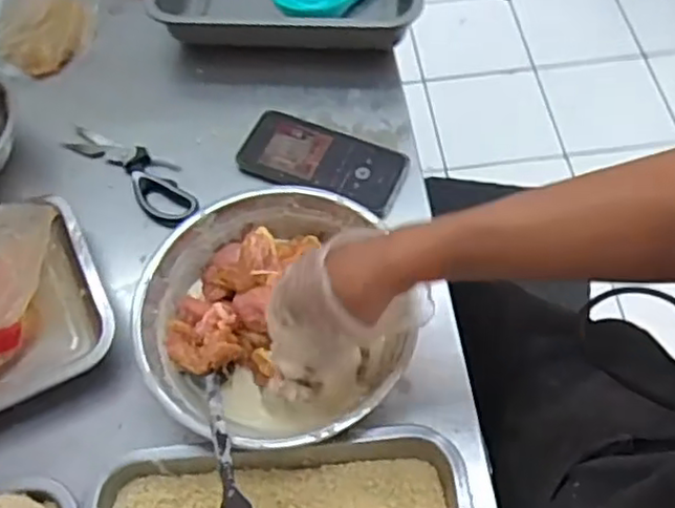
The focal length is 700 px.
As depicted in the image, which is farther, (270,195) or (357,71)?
(357,71)

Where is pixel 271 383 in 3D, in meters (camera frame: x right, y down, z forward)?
(-0.053, 0.104, 0.567)

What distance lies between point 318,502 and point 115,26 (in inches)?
24.24

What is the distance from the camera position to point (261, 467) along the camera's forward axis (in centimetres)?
56.6

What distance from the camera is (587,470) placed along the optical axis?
0.44 metres

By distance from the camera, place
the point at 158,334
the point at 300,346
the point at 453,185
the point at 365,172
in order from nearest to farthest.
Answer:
the point at 300,346
the point at 158,334
the point at 365,172
the point at 453,185

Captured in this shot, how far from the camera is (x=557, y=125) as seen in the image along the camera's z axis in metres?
1.76

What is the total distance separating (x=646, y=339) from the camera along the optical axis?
60.8cm

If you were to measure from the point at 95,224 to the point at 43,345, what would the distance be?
0.426 feet

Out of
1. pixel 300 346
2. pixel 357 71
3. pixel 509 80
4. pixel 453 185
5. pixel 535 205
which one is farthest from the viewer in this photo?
pixel 509 80

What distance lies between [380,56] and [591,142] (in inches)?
43.33

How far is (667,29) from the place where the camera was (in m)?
1.88

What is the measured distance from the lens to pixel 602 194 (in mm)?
426

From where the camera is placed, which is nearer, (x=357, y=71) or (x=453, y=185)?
(x=357, y=71)

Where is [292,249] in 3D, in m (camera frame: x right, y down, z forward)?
(-0.040, -0.004, 0.631)

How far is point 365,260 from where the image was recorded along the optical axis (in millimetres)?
473

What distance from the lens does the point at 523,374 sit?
0.63 m

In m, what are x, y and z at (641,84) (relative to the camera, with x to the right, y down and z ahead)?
(0.782, -0.435, 1.810)

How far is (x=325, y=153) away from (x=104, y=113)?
263mm

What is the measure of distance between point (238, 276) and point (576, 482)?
1.048ft

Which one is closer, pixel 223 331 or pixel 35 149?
pixel 223 331

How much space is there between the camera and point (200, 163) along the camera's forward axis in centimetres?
74.4

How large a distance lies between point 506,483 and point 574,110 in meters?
1.43
